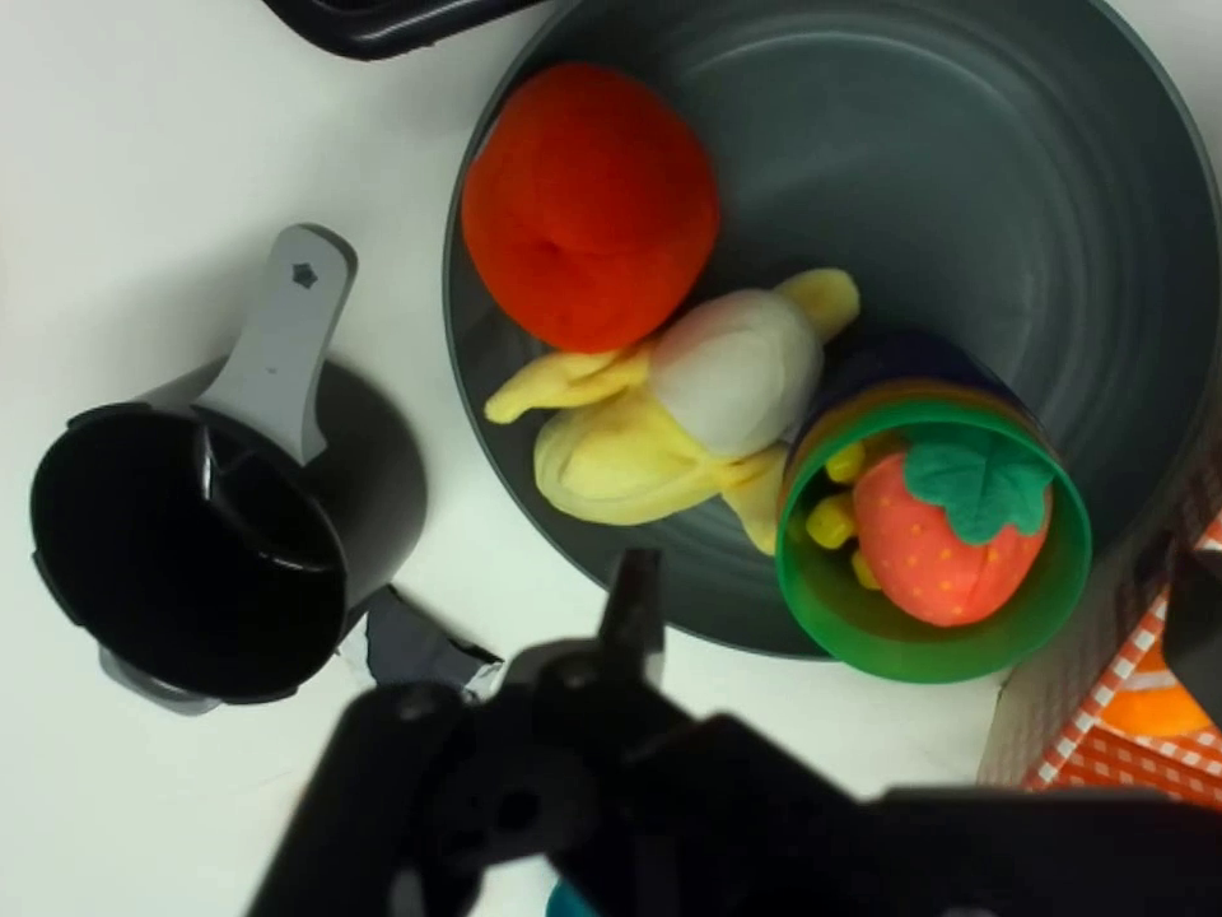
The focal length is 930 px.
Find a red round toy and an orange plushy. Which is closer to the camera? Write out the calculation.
Red round toy: pixel (592, 210), depth ≈ 25.2 cm
Orange plushy: pixel (945, 562), depth ≈ 22.7 cm
Comparison: 22.7 < 25.2
Closer to the camera: orange plushy
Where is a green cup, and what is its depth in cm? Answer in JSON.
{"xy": [929, 652], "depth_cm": 25.7}
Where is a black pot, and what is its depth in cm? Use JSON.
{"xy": [185, 549], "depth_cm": 37.7}
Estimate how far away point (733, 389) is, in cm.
27.6
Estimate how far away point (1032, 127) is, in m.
0.297
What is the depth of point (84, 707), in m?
0.471
